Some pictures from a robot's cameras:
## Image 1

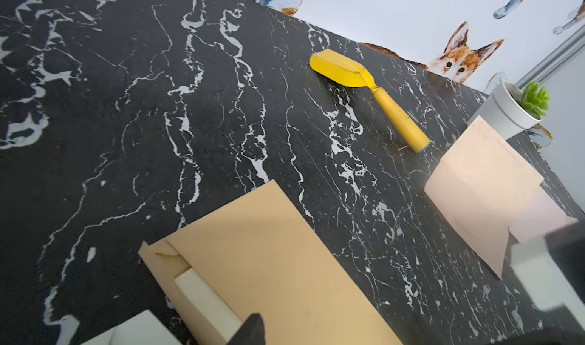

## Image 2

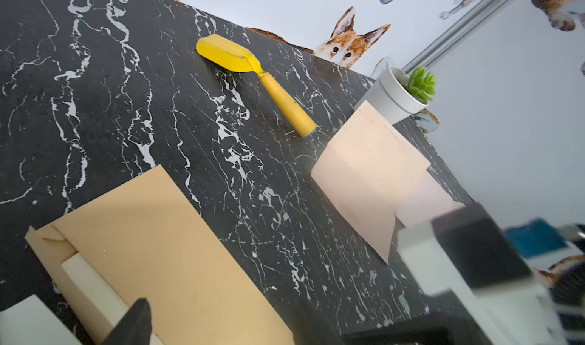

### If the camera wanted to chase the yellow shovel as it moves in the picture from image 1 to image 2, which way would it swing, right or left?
Left.

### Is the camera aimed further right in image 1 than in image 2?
No.

